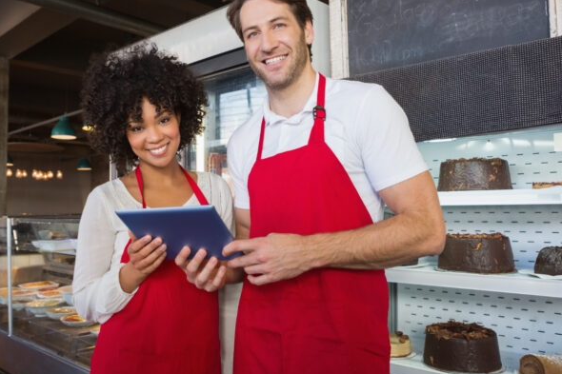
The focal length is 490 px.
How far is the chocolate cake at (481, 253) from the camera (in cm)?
205.5
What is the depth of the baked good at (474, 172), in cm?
210.4
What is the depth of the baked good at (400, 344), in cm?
223.8
